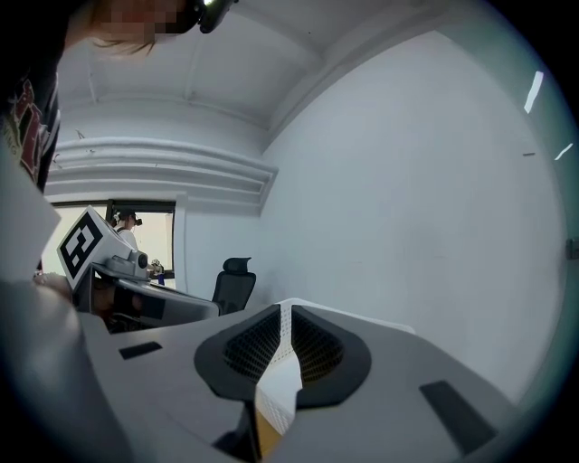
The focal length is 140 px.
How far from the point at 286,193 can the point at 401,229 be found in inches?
42.17

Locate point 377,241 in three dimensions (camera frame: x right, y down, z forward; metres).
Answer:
(0.491, 0.027, 0.695)

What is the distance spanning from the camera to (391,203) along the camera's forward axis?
0.631 meters

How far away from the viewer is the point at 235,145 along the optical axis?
64.24 inches

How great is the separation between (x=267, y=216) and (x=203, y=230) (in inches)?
30.48

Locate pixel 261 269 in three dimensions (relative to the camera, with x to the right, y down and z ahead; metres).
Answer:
(-0.373, 0.424, 1.769)

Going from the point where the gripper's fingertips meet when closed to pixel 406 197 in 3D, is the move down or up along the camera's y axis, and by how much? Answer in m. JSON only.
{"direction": "up", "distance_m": 0.255}

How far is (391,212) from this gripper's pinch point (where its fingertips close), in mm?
782

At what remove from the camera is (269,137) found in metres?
1.917

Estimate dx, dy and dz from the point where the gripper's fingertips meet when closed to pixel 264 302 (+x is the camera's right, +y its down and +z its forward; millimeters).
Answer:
(-337, 830, 1627)

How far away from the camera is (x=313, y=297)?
1070 mm

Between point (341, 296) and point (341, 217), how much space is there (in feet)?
1.763

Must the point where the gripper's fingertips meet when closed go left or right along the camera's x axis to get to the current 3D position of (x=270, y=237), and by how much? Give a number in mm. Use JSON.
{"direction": "left", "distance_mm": 218}

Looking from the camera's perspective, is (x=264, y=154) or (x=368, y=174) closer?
(x=368, y=174)

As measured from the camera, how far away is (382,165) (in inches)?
25.64

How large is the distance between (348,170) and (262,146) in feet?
5.424

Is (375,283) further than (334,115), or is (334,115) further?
(334,115)

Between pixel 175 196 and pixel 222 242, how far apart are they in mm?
771

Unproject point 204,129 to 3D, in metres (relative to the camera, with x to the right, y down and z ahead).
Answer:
(-1.145, -1.429, 1.371)

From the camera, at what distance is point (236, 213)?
5.492ft

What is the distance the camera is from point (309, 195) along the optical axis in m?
1.115

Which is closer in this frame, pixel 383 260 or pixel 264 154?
pixel 383 260

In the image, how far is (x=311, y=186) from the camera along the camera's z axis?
1.095 m

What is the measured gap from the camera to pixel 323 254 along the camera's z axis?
3.287 feet

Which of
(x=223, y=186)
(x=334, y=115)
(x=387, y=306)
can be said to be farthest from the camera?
(x=223, y=186)

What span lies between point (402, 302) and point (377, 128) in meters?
1.020

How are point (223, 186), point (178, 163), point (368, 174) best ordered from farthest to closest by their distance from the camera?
point (223, 186), point (178, 163), point (368, 174)
